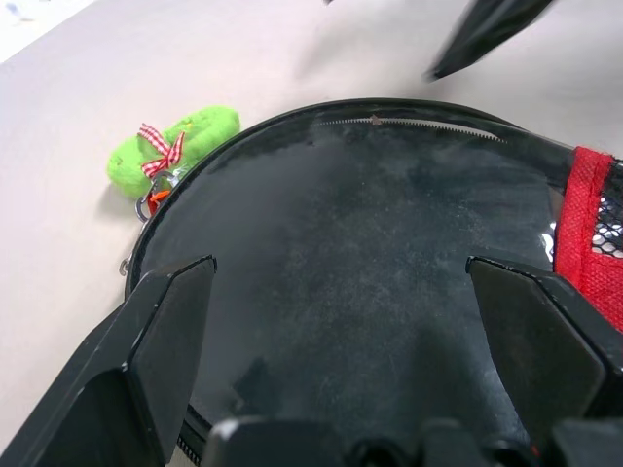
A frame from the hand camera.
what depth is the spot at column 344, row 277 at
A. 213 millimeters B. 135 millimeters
B
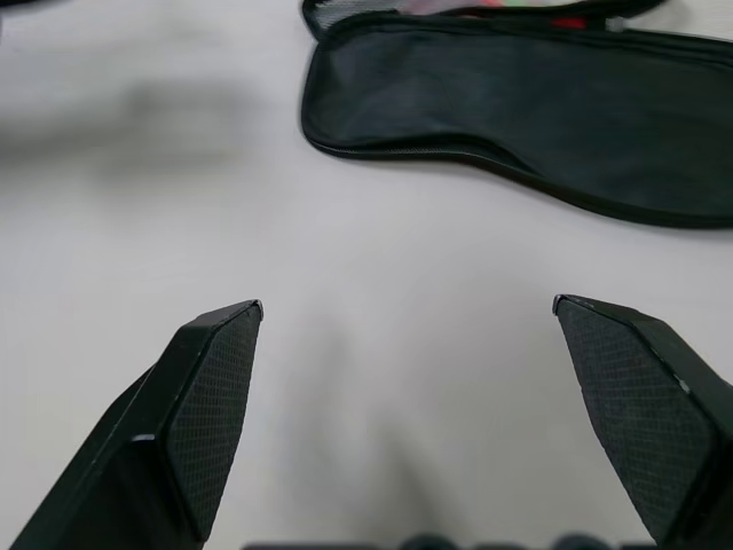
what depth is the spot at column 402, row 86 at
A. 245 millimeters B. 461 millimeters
A
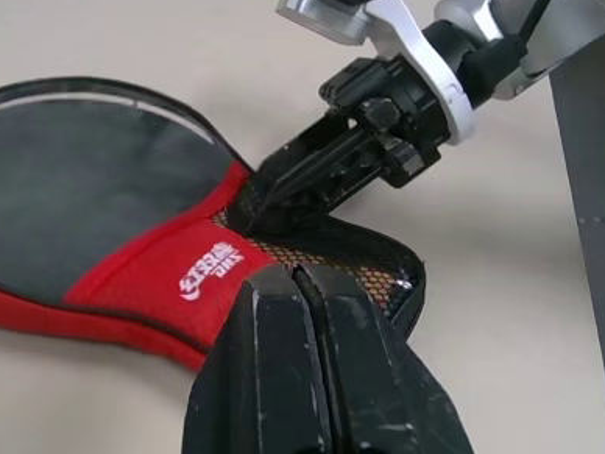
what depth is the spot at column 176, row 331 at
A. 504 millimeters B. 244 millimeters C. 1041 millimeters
B
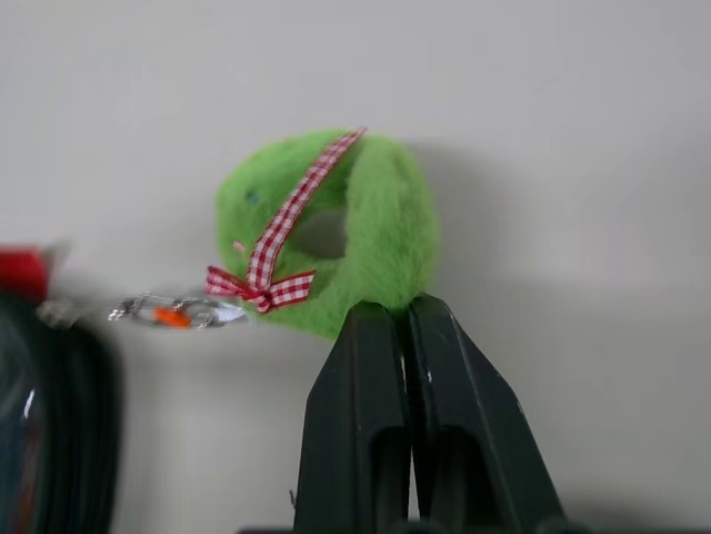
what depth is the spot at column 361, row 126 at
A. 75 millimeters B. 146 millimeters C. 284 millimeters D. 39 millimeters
B
